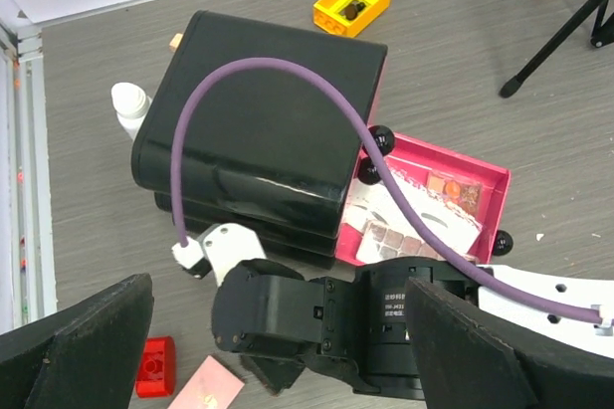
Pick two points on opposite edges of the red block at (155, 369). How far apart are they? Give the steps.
True size ≈ 6.0 cm
Edge pixels: (155, 337), (155, 396)
Size in pixels = 396 - 337 = 59 px
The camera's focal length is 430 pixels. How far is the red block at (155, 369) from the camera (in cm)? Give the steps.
Depth = focal length * true size / size in pixels = 430 * 6.0 / 59 = 43.7 cm
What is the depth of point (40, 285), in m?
0.544
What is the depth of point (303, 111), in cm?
37.2
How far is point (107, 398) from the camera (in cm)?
11.2
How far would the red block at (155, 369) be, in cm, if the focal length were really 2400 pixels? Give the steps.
Depth = focal length * true size / size in pixels = 2400 * 6.0 / 59 = 244.1 cm
